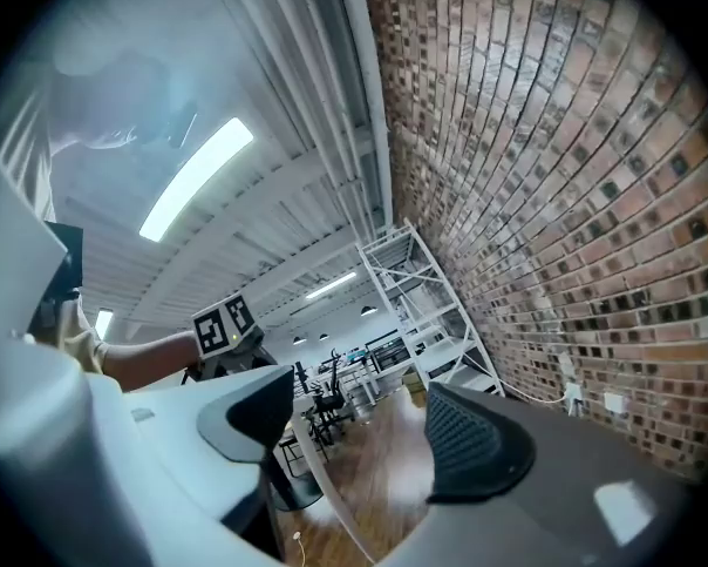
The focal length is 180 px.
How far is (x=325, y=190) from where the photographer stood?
2.21 m

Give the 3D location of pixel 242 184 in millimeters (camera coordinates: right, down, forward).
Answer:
(-1208, -1061, 1602)

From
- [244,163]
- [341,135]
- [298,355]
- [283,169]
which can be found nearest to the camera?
[341,135]

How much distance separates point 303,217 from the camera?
248.3 centimetres

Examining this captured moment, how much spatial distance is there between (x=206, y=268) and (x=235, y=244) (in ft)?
2.24

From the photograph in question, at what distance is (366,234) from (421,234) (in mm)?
1305

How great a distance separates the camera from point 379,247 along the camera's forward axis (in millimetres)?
1740

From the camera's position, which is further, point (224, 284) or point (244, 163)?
point (224, 284)

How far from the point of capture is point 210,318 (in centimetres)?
20.2

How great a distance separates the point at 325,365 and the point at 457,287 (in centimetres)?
364.3

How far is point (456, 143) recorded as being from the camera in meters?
0.63

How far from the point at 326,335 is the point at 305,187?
10.617 feet

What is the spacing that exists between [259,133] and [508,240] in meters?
2.01

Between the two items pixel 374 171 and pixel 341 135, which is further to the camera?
pixel 374 171

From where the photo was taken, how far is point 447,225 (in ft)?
3.71

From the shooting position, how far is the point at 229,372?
0.682ft

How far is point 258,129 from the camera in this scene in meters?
1.18

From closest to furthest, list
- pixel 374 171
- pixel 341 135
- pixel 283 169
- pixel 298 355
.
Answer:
pixel 341 135 < pixel 283 169 < pixel 374 171 < pixel 298 355

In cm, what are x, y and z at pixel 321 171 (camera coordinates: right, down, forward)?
(-31.9, -109.8, 158.2)

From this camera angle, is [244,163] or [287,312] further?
[287,312]

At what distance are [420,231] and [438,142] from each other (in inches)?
38.31

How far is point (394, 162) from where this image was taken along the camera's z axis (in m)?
1.35

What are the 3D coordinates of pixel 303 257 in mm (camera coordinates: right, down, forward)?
(-930, -471, 3171)
